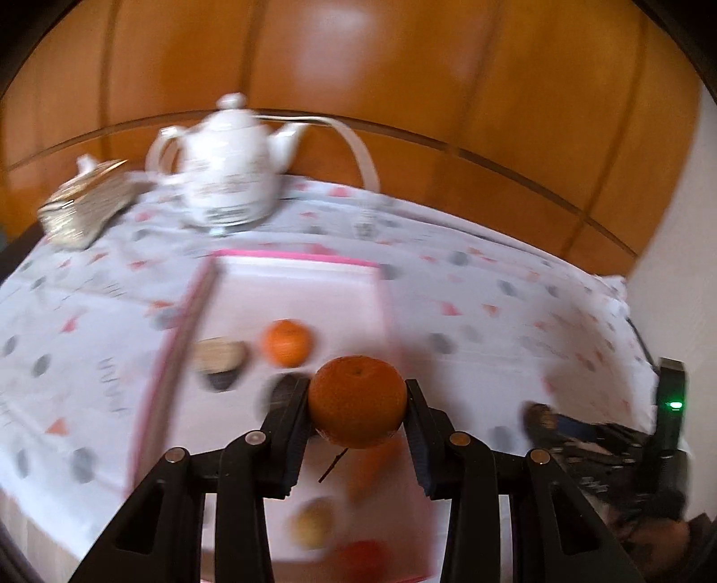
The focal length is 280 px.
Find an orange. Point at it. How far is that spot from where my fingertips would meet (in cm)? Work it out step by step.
Where the fingertips would meet: pixel (355, 384), depth: about 13.1 cm
Orange: pixel (357, 395), depth: about 9.7 cm
Forward = object depth - fingertip depth = 9.7 - 13.1 = -3.4 cm
Right of the fingertips: about 0.1 cm
Down from the fingertips: about -0.5 cm
Distance = sqrt(forward^2 + right^2 + down^2) = sqrt((-3.4)^2 + 0.1^2 + (-0.5)^2) = 3.4 cm
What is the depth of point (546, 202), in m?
0.459
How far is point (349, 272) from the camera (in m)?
0.307
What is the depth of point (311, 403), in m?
0.100
